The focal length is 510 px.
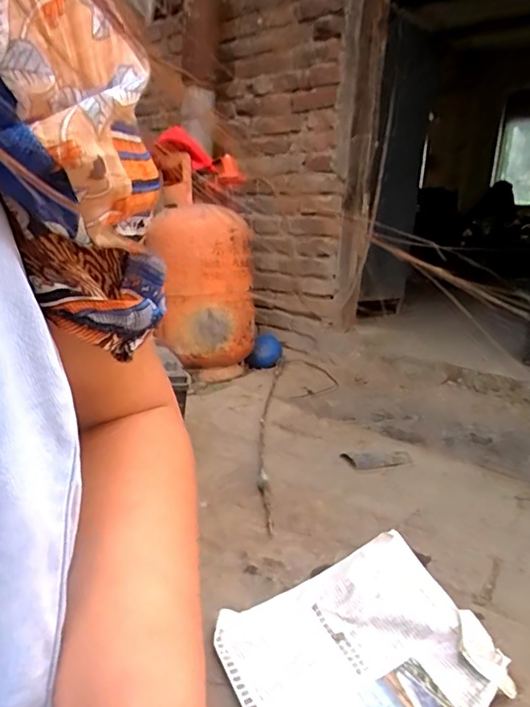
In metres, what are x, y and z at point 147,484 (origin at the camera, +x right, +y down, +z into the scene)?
(-0.061, 0.067, 0.266)

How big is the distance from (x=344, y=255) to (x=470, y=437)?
2.596ft

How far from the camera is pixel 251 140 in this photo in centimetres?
183.8

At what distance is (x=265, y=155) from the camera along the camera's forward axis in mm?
1805

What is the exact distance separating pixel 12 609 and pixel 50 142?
156 millimetres

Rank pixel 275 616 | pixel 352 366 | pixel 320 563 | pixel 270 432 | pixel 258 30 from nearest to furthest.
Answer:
pixel 275 616 < pixel 320 563 < pixel 270 432 < pixel 352 366 < pixel 258 30

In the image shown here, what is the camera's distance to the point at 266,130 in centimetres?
181.2

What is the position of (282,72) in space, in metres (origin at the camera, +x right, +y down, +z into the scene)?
(0.059, -0.955, 1.750)

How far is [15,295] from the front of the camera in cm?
18.0

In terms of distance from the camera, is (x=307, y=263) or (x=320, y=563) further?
(x=307, y=263)

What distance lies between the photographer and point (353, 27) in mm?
1779

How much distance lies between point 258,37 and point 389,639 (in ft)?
6.261

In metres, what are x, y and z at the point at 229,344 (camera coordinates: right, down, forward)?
(-0.103, -0.027, 1.482)

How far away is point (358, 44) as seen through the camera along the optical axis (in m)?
1.731

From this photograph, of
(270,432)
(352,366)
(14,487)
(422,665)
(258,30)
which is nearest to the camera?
(14,487)

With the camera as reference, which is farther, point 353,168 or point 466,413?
point 353,168

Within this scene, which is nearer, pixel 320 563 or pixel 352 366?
pixel 320 563

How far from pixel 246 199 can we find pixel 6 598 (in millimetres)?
1802

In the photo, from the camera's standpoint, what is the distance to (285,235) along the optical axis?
5.758 ft

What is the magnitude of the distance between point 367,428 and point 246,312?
0.504 m

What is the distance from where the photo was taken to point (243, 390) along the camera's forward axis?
1.505 m

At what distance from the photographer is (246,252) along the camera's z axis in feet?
4.968

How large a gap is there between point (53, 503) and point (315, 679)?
1.481ft
